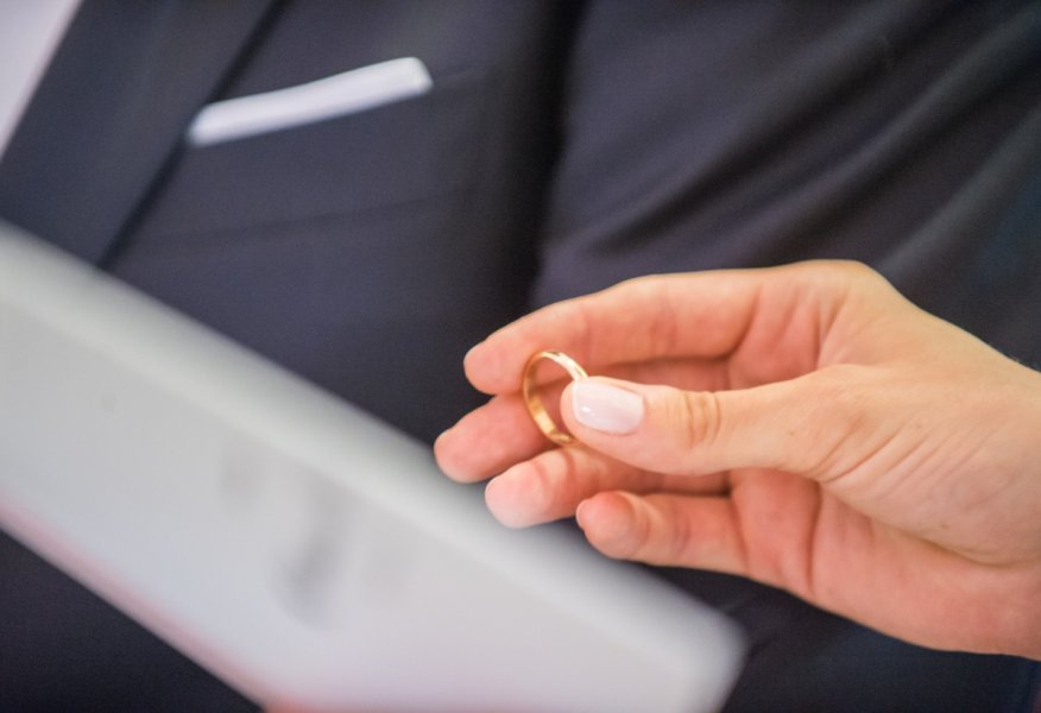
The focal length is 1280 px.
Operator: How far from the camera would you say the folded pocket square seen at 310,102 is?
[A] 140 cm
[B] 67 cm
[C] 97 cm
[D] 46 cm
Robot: [D] 46 cm
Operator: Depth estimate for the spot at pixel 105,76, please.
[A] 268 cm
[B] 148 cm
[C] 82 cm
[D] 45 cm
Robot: [D] 45 cm
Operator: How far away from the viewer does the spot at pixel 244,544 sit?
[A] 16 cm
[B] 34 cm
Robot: [B] 34 cm
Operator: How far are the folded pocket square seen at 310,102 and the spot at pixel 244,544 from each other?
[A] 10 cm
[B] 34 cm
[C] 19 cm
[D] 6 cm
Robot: [C] 19 cm
